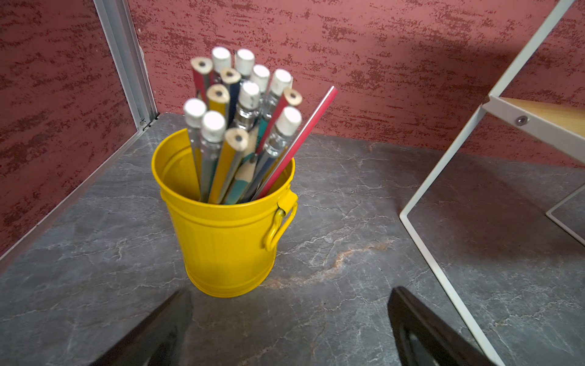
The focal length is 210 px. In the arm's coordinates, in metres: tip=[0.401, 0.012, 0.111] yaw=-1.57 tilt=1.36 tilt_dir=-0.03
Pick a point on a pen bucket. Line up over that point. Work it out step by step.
Pen bucket: pixel (228, 247)
Where the gripper would land: (270, 360)
Error right in the image ≈ -0.038 m
Error up in the image ≈ 0.039 m
Image right, in the arm's axes = (cos(yaw), sin(yaw)) = (cos(-1.57), sin(-1.57)) = (0.001, -1.000)
Image up, in the arm's axes = (-sin(yaw), cos(yaw)) = (1.000, 0.001)
Move = error right * image right + error up * image up = -0.038 * (0.001, -1.000) + 0.039 * (1.000, 0.001) = (0.039, 0.038) m
Goal = tip + move = (0.401, 0.012) + (0.039, 0.038) = (0.440, 0.050) m
Length of the move = sqrt(0.039^2 + 0.038^2) = 0.054 m
Lined up to begin with (within 0.02 m)? 0.054 >= 0.02, so no
